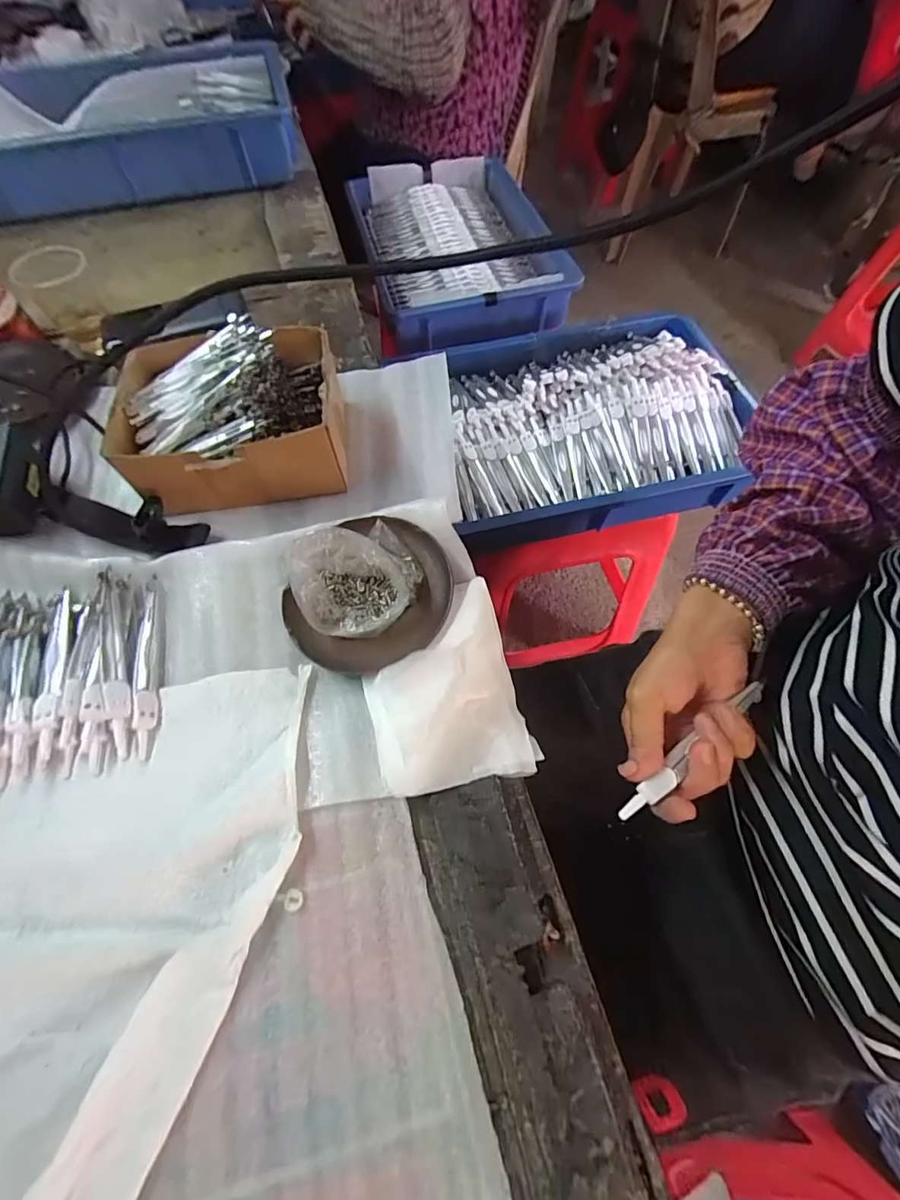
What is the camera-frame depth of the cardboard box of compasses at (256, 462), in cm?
38.1
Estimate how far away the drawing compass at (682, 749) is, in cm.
30.4
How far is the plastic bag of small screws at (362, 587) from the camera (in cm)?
32.3
